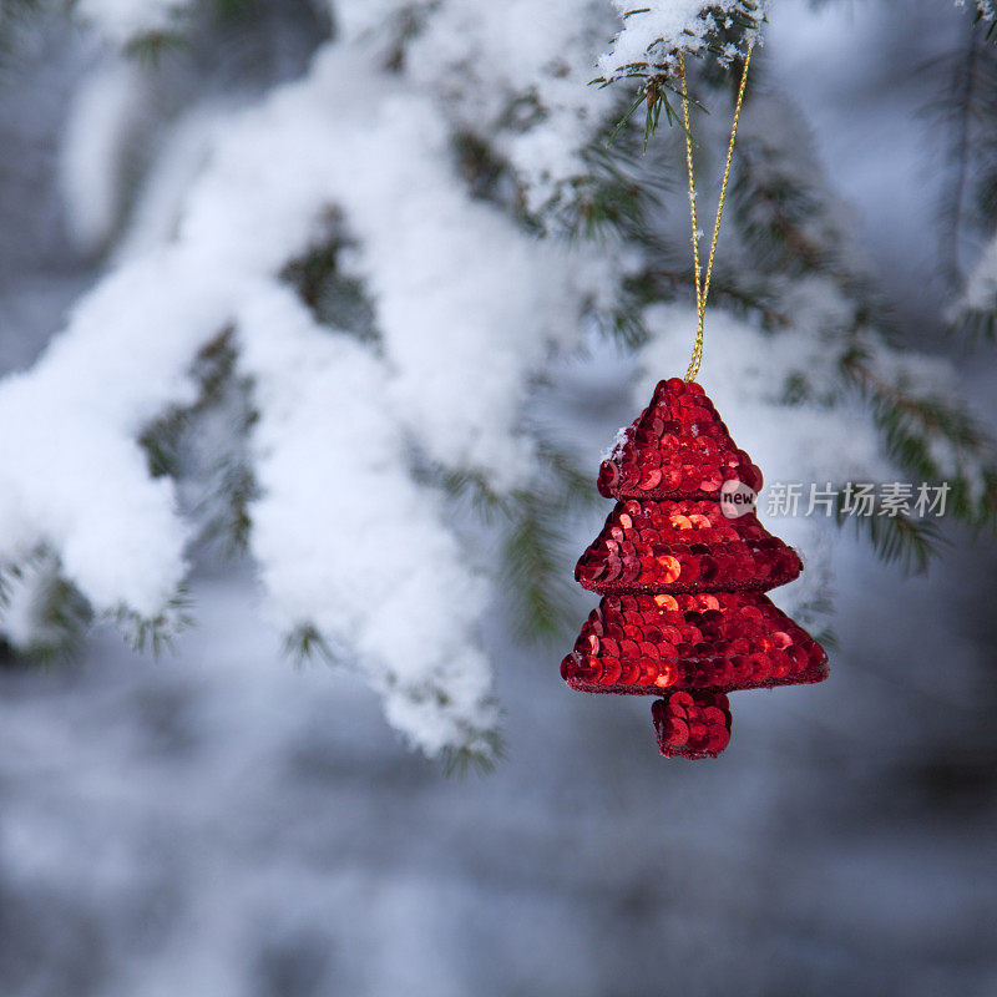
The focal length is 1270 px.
[request] real length of the gold hanging cord?
[reply] approx. 0.074 meters
[request] Check the length of the sequined ornament at (x=684, y=580).
[reply] approx. 0.078 meters
[request] Width across the sequined ornament at (x=684, y=580), please.
[reply] approx. 0.046 meters
[request] What's the depth of the gold hanging cord in this frame?
[reply] approx. 0.263 meters
